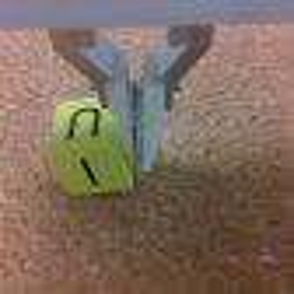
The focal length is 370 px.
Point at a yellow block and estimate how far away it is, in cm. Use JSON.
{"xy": [85, 152], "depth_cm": 16.2}
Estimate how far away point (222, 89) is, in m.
0.239
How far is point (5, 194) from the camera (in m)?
0.193
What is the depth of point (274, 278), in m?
0.156
